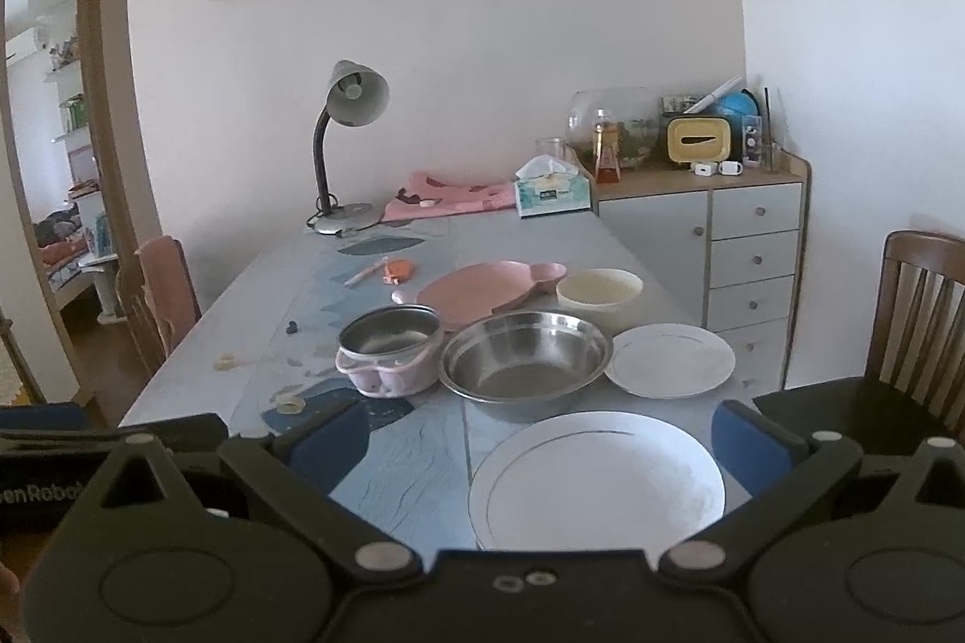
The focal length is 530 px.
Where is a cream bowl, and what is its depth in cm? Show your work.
Location: (599, 289)
Edge pixels: (557, 295), (638, 306)
Apparent size = sqrt((638 - 557)**2 + (306 - 295)**2) = 82 px
Actual size ~ 11.1 cm
Distance from the camera = focal length * actual size / apparent size = 530 * 11.1 / 82 = 71.7 cm
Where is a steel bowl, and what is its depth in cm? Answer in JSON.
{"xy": [524, 360], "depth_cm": 65.0}
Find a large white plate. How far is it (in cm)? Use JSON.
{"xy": [596, 482], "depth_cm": 45.5}
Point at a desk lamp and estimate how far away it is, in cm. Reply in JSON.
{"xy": [359, 96], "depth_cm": 108.7}
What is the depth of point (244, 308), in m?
0.86
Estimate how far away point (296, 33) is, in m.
1.25
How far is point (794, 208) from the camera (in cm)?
132.2
